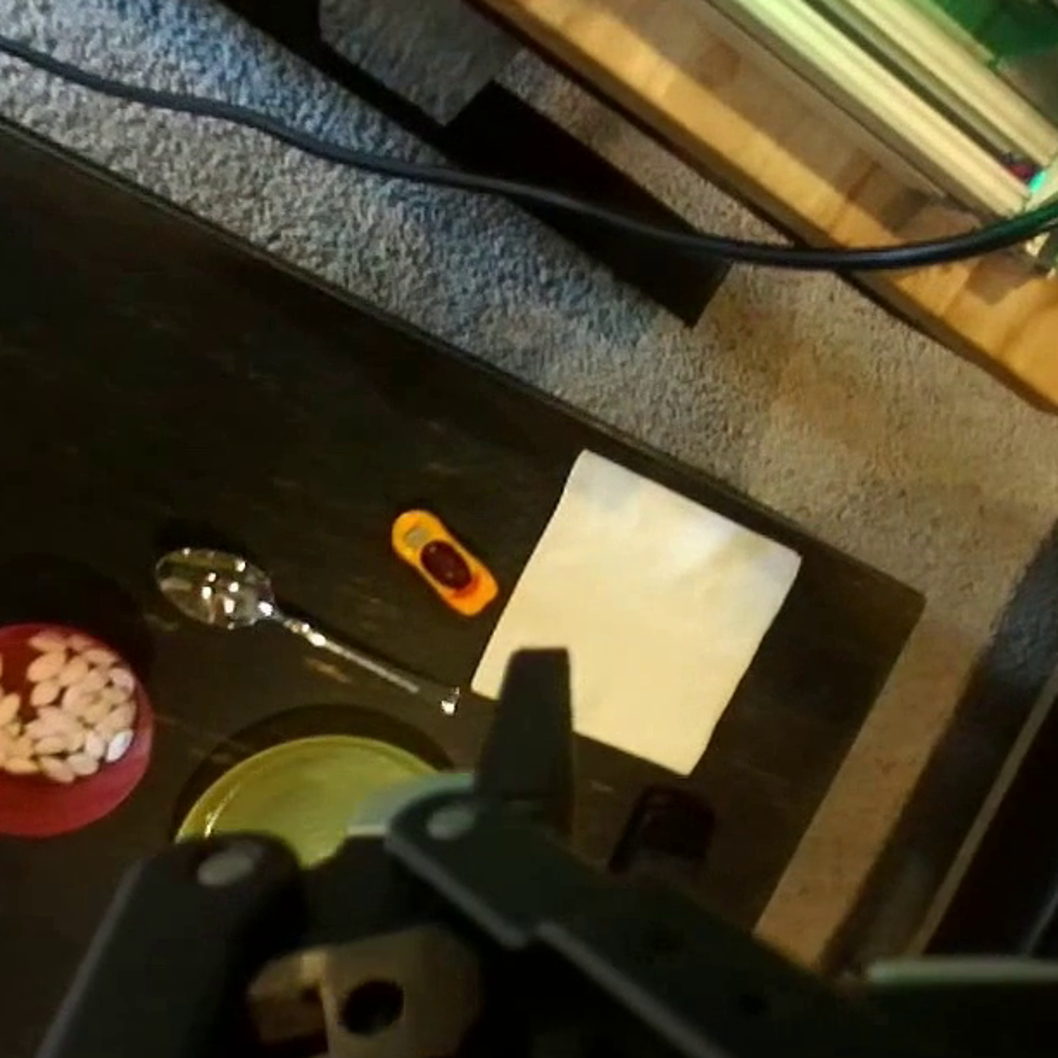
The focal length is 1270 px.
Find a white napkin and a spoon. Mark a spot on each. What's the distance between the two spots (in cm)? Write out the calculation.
White napkin: pixel (656, 584), depth ~ 80.8 cm
Spoon: pixel (220, 587), depth ~ 74.3 cm
Gap across the image ~ 25.5 cm
Depth gap = 80.8 - 74.3 = 6.5 cm
Total distance = sqrt(gap across the image**2 + depth gap**2) = sqrt(25.5**2 + 6.5**2) = 26.3 cm
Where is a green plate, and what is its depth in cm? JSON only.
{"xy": [295, 791], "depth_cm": 77.5}
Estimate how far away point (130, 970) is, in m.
0.096
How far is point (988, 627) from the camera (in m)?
1.358
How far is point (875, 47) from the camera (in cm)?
46.3
